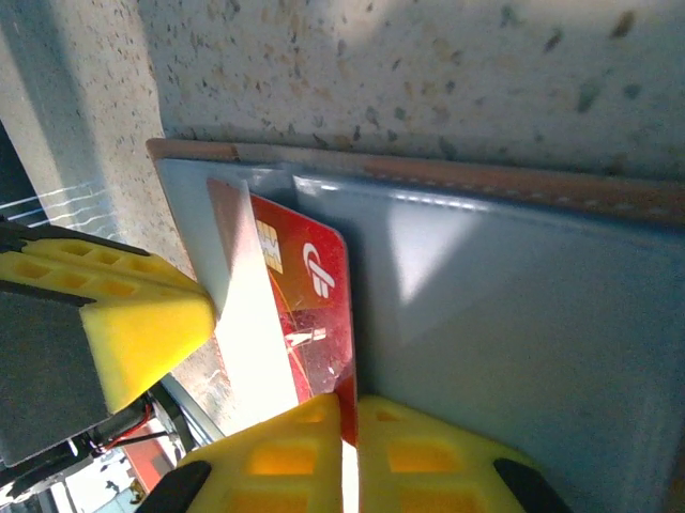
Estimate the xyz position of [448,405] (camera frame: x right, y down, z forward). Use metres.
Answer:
(0.019, 0.026, 0.075)

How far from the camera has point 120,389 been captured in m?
0.121

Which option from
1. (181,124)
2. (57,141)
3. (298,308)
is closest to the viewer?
(298,308)

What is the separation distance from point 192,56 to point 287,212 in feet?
0.176

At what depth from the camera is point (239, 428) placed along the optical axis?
227 mm

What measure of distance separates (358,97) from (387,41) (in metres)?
0.011

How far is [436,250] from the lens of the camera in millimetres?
63

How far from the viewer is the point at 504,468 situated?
60 millimetres

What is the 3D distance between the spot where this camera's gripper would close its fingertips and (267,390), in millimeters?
59

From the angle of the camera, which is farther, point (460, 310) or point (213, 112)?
point (213, 112)

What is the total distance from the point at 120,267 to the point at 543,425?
0.131 meters

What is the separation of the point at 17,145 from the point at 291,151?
0.530m

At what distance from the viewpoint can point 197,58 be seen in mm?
102

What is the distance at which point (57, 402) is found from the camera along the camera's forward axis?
0.118m

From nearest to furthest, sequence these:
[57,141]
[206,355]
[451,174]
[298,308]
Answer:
1. [451,174]
2. [298,308]
3. [206,355]
4. [57,141]

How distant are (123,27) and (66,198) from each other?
0.905 ft

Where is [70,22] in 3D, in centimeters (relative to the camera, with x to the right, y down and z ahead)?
(-10.7, -9.3, 16.2)

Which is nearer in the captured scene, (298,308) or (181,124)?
(298,308)

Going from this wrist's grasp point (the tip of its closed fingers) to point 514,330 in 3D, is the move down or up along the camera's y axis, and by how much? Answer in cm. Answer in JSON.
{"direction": "up", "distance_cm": 2.5}

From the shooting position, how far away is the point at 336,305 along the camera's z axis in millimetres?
81

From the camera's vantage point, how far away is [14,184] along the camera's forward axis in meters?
0.573

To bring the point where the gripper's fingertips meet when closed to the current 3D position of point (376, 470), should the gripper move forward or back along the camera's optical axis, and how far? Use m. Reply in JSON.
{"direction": "back", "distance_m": 0.032}

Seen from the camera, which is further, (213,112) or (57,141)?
(57,141)

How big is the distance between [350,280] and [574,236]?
4.2 centimetres

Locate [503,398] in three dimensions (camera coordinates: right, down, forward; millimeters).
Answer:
(25, 21, 65)

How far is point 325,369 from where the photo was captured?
9.6cm

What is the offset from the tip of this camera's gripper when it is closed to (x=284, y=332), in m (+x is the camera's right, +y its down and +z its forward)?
(-0.017, -0.016, 0.017)
